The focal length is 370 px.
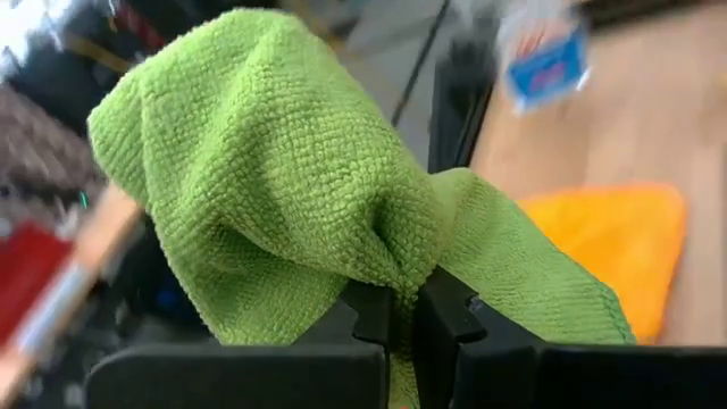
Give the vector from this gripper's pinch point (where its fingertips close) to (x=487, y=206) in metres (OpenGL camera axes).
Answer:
(0.033, 0.020, -0.022)

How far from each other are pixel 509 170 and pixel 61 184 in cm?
260.9

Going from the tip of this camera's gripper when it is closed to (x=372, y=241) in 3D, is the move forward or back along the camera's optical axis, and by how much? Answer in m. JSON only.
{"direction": "back", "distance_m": 0.027}

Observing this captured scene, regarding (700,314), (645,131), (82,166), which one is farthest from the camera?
(82,166)

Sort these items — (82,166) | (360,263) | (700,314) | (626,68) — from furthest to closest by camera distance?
(82,166), (626,68), (700,314), (360,263)

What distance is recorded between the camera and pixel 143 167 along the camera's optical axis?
9.3 cm

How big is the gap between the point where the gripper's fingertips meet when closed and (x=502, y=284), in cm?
3.2

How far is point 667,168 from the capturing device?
0.387 meters

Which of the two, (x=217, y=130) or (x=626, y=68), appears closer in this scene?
(x=217, y=130)

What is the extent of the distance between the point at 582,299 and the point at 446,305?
0.068m

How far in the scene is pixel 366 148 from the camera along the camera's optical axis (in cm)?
8.3

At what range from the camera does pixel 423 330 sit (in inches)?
3.23

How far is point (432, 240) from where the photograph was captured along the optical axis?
3.41 inches

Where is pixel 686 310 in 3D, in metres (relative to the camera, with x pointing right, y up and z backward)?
(0.280, -0.089, -0.318)

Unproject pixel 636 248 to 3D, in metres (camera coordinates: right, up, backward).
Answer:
(0.250, -0.037, -0.338)

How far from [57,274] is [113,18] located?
4.702ft

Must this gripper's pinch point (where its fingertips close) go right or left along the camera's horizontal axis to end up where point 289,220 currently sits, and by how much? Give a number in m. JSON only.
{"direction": "left", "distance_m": 0.028}

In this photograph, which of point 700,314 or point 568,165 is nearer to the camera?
point 700,314

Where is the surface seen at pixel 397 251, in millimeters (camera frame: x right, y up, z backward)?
(7, -10, -86)

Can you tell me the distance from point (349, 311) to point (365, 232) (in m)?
0.019

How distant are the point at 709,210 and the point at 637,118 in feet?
0.459

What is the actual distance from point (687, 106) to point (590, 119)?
0.314ft

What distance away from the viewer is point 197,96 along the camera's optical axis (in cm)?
9.0

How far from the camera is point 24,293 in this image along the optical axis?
63.04 inches

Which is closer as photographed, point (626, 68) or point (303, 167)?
point (303, 167)

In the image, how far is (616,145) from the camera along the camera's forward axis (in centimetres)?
43.4

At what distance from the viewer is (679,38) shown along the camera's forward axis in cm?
45.0
